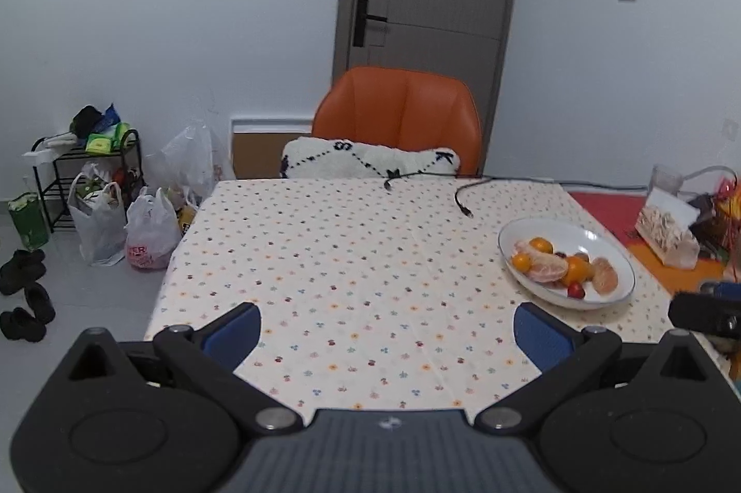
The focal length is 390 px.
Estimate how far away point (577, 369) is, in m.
0.073
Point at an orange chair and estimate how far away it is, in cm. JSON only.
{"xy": [399, 112], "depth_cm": 110.1}
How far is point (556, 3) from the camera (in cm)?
139.8
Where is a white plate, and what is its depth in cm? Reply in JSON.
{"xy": [590, 236], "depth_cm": 54.5}
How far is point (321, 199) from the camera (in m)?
0.638
